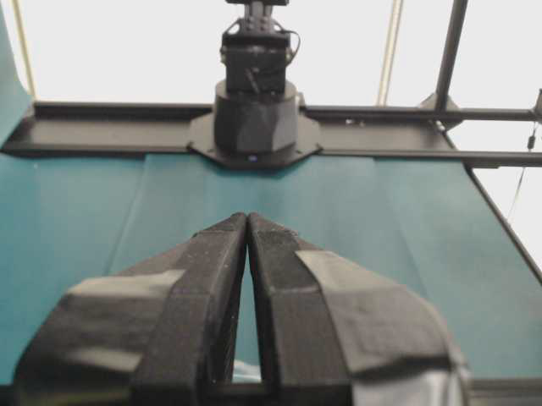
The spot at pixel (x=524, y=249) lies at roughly 0.627 m from the camera.
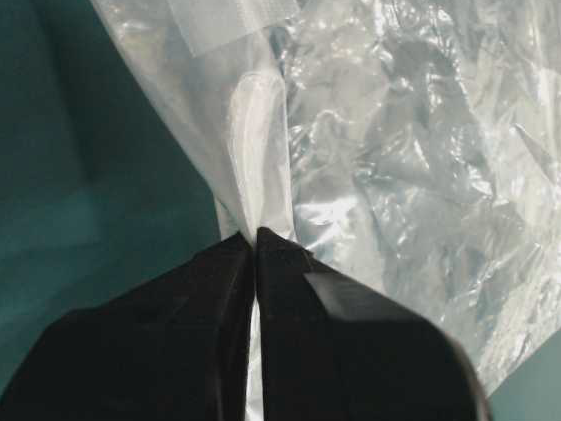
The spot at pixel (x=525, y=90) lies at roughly 0.248 m from the camera.
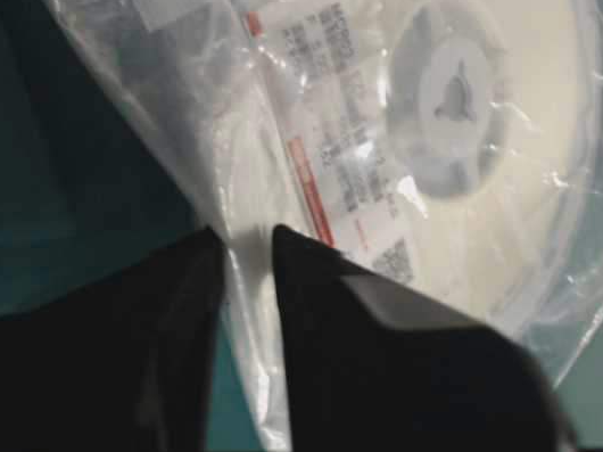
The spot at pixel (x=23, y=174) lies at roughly 0.136 m from the camera.
